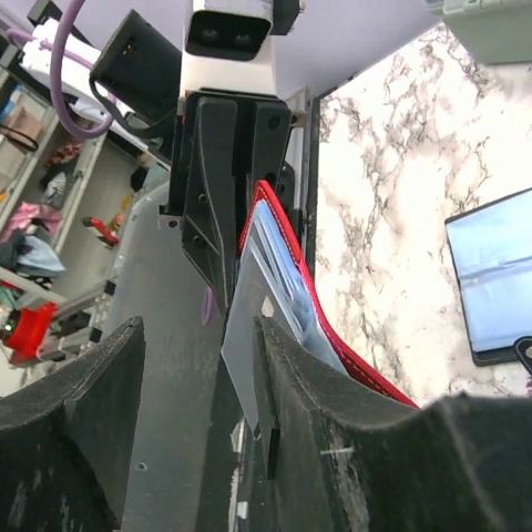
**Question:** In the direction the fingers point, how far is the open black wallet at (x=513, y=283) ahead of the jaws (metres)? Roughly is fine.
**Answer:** 0.15 m

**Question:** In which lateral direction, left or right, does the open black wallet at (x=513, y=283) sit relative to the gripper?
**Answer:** right

